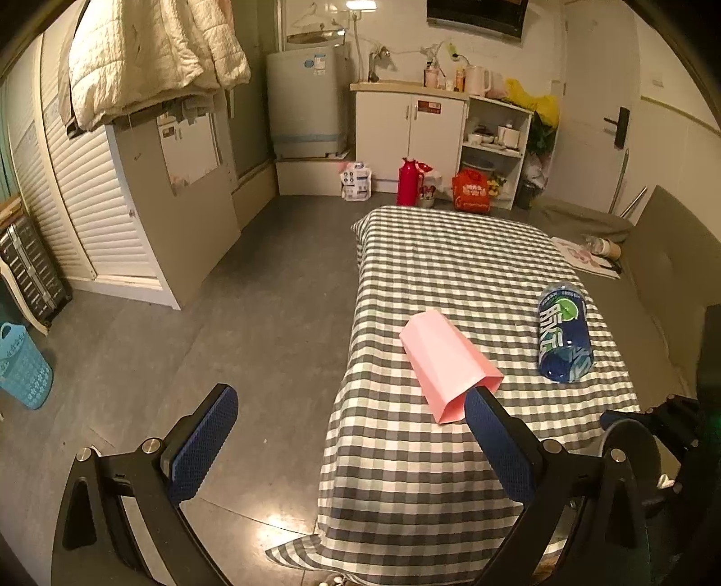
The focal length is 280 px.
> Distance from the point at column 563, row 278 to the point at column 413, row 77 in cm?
201.6 cm
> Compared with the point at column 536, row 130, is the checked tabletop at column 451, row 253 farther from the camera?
no
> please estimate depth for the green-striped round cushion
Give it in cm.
I don't see any green-striped round cushion in this image.
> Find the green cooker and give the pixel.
No green cooker in view, so I can't say.
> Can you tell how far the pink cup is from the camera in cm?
21.3 cm
